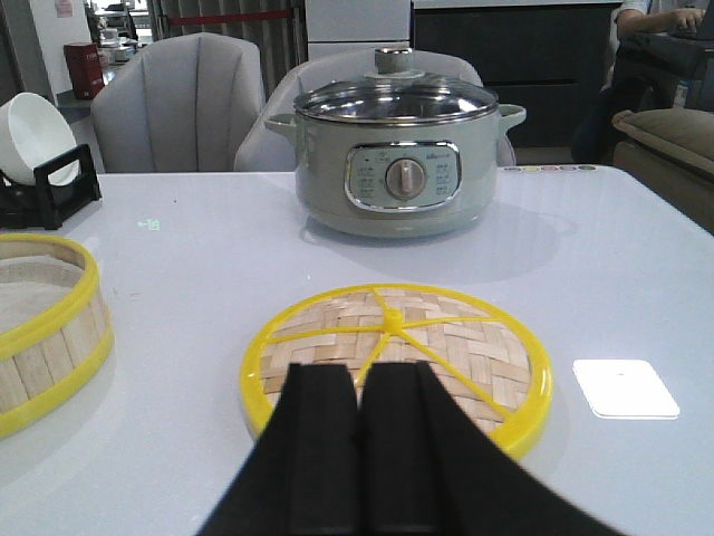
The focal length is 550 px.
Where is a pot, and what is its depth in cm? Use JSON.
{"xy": [395, 144], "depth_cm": 55.0}
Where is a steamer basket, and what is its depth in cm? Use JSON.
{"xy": [56, 348], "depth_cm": 38.4}
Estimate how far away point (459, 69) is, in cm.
98.2
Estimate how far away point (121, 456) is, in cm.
34.6
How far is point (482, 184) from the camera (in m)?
0.607
